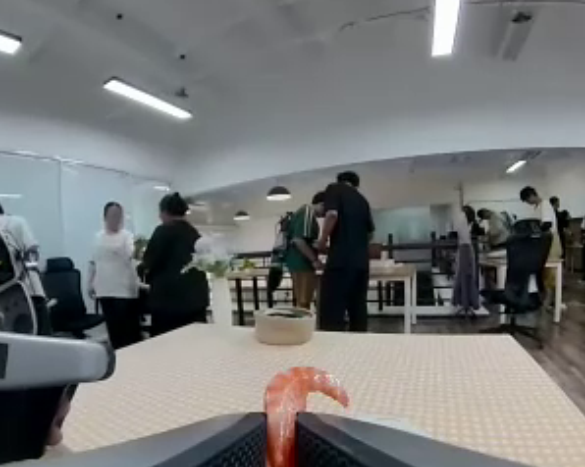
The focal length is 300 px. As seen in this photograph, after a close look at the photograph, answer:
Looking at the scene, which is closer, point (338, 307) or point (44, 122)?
point (338, 307)

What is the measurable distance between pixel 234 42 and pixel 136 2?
1251 mm

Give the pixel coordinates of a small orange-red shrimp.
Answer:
(279, 430)

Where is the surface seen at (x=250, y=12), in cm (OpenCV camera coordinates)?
(-44.2, -244.1, 288.8)

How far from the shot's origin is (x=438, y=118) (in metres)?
3.572

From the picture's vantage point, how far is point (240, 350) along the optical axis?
0.861 m

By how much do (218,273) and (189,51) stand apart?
11.762 ft

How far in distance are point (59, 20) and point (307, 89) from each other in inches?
126.10

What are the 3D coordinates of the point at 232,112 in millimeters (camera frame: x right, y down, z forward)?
(-960, -1979, 4650)

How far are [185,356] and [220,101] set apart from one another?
4590 mm

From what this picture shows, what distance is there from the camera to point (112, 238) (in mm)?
2806

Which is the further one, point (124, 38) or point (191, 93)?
point (191, 93)

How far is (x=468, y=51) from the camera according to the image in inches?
129.36

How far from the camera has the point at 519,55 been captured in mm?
3100

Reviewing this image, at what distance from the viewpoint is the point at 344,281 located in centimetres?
231.3

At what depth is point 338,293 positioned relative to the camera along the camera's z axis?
232.1cm

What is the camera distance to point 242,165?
459.9cm

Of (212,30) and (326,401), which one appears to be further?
(212,30)
